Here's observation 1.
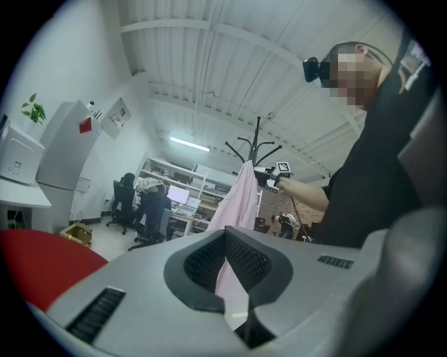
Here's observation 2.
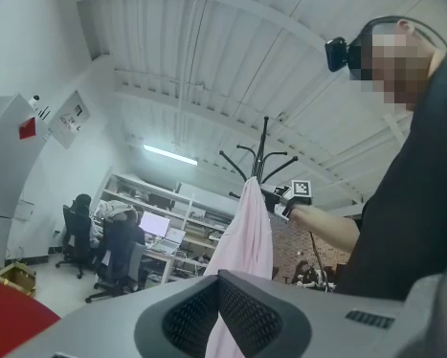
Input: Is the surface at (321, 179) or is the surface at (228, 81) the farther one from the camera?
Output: surface at (321, 179)
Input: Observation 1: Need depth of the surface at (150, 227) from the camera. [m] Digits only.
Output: 1.24
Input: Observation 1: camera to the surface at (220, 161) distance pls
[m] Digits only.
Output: 3.80
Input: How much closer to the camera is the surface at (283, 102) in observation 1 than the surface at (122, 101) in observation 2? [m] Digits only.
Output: 0.77
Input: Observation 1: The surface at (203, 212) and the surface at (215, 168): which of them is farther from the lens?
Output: surface at (215, 168)
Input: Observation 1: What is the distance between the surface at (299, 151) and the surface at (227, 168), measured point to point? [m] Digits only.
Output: 2.44
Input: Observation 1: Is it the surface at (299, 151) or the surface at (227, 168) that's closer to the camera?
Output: surface at (299, 151)
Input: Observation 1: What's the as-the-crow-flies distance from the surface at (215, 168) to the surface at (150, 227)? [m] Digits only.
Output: 3.05
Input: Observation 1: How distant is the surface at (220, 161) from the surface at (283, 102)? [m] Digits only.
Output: 2.73
